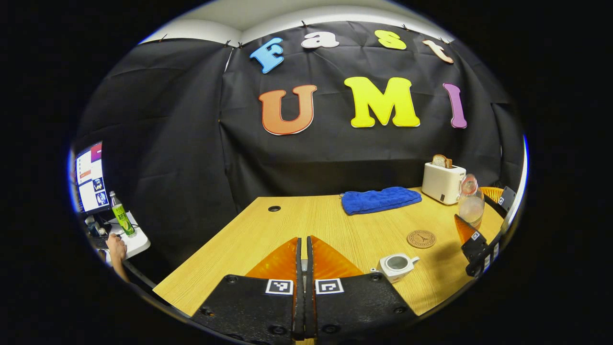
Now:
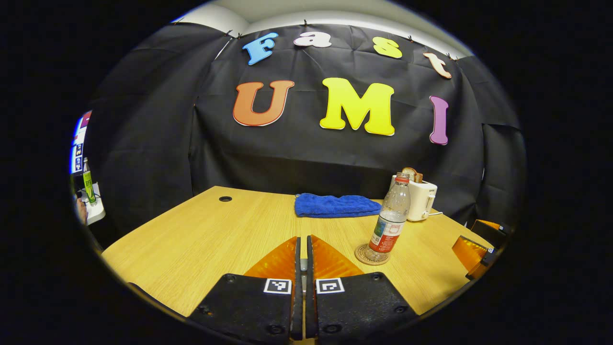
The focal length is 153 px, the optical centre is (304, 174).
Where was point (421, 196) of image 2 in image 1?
[453, 180]
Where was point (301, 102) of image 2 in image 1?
[328, 105]
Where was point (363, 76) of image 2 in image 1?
[380, 72]
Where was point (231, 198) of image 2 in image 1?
[279, 207]
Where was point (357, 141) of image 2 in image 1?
[389, 136]
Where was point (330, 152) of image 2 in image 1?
[366, 150]
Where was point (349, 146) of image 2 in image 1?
[382, 141]
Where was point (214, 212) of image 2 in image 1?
[268, 222]
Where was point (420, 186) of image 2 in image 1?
[451, 171]
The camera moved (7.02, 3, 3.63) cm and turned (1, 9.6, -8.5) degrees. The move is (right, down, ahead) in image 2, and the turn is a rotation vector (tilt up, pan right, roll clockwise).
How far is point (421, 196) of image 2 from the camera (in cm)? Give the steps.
In image 1: (453, 180)
Lens distortion: too large to triangulate
Depth by eye ≈ 42.0 cm
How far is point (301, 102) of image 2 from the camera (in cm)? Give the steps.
In image 1: (328, 105)
Lens distortion: too large to triangulate
Depth by eye ≈ 64.1 cm
